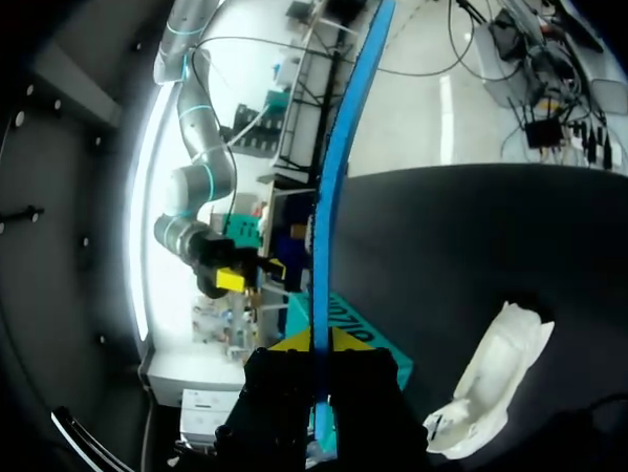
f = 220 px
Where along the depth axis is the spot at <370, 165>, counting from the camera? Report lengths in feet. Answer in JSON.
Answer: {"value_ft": 6.5}
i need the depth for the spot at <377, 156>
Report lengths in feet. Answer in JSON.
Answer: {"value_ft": 6.2}
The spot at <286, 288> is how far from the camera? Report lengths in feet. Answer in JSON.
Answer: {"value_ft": 9.7}
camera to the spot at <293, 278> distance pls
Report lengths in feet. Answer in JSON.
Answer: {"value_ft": 9.4}
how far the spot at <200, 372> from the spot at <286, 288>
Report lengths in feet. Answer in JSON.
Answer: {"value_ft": 6.5}
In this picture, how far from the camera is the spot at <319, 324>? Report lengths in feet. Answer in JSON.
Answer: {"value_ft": 0.3}
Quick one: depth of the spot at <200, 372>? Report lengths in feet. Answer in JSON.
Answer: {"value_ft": 8.6}
